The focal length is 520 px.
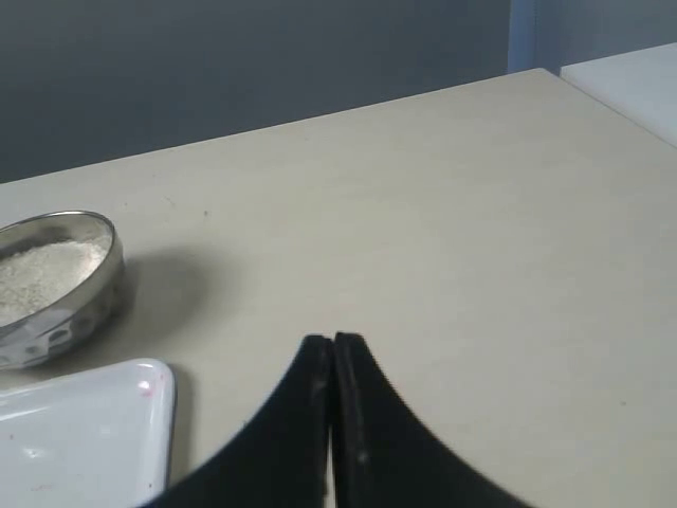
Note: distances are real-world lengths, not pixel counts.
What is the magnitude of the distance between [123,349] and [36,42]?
0.58 m

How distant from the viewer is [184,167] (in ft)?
2.02

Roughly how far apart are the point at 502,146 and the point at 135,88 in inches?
22.24

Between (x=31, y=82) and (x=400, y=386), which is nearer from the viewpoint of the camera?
(x=400, y=386)

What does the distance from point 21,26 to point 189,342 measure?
0.61 m

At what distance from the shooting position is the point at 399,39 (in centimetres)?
84.3

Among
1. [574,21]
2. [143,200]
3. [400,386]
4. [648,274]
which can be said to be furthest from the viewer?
[574,21]

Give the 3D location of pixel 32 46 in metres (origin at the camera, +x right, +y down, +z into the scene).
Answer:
(-0.435, -0.264, 0.751)

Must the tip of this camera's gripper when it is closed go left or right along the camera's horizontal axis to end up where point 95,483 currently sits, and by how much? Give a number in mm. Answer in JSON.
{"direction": "left", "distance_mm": 136}

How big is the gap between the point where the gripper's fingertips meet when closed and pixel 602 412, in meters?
0.23

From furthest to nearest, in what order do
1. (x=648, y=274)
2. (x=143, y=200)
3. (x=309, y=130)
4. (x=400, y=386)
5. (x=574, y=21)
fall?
(x=574, y=21), (x=309, y=130), (x=143, y=200), (x=648, y=274), (x=400, y=386)

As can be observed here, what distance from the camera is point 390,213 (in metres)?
0.47

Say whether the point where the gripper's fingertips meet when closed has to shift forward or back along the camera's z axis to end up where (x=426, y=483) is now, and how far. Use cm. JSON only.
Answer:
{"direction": "back", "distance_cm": 5.6}

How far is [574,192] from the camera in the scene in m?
0.46

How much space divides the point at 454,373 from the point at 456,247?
126 millimetres

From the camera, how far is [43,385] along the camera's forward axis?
13.93 inches

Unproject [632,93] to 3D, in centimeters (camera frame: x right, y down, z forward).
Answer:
(32.6, -15.2, 58.2)

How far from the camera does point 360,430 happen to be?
7.8cm

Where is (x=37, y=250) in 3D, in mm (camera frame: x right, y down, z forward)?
(-246, 16, 432)

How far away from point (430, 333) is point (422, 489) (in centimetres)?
29.4

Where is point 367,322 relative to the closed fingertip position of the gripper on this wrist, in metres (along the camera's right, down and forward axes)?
(0.022, 0.032, 0.247)

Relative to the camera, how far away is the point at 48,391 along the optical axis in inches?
13.91

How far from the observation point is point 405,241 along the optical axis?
1.428 feet

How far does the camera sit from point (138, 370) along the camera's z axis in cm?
35.1

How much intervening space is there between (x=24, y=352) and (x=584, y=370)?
0.35 meters

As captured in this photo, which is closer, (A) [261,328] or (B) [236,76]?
(A) [261,328]

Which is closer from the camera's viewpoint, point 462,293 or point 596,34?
point 462,293
